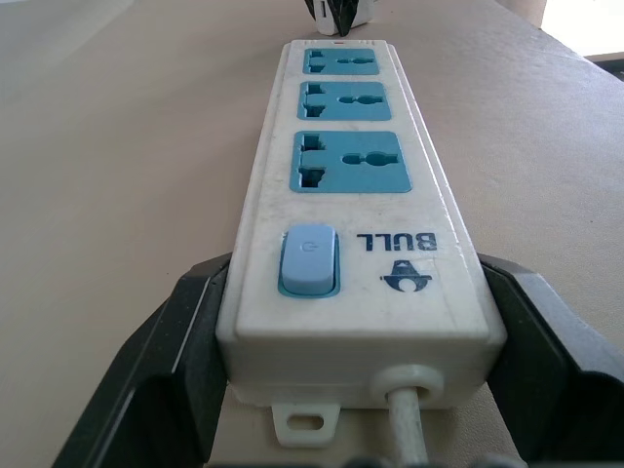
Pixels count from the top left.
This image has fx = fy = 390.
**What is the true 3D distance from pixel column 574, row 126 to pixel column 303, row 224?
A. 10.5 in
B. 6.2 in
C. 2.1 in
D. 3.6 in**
B

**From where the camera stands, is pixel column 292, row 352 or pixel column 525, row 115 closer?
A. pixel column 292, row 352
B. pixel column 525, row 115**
A

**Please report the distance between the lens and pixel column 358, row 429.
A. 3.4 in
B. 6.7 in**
A

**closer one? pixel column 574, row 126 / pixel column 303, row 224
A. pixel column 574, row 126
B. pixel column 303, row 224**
B

